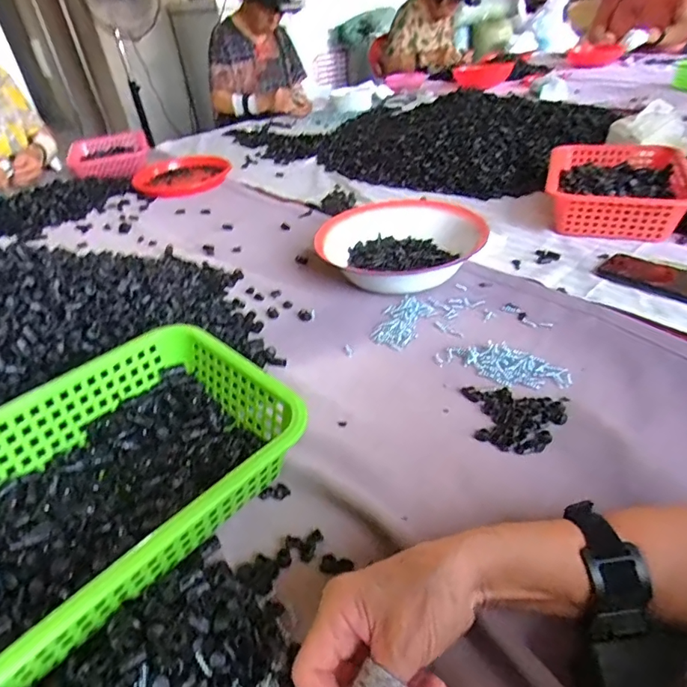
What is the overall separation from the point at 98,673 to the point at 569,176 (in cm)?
109.6

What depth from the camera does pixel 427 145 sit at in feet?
3.976

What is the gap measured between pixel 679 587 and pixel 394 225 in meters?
0.676

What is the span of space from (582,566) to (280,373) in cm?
37.9

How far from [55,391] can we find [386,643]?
0.366m

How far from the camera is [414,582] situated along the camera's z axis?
27.5 cm

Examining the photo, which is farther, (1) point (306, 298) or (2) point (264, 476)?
(1) point (306, 298)

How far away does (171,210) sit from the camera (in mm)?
1208

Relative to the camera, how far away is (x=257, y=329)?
66.7 cm

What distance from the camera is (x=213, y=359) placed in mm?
492

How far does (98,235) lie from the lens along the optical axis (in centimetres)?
109.5

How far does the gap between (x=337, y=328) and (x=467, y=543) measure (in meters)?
0.410

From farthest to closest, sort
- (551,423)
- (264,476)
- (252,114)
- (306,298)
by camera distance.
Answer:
(252,114) → (306,298) → (551,423) → (264,476)

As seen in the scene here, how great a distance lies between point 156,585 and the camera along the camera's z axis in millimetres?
360

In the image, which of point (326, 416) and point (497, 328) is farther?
point (497, 328)

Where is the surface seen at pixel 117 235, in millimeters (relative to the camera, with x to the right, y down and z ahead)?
(-511, -244, 1081)

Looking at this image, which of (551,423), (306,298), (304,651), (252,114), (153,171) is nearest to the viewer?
(304,651)

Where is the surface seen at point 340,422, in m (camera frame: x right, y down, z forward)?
(-0.004, 0.085, 0.515)

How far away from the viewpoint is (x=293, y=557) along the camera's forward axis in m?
0.392

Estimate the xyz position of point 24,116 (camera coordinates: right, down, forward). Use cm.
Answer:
(-108.8, -77.4, 163.0)

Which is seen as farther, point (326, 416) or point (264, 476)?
point (326, 416)

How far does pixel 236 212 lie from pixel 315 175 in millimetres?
355

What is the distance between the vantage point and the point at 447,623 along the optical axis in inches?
10.41
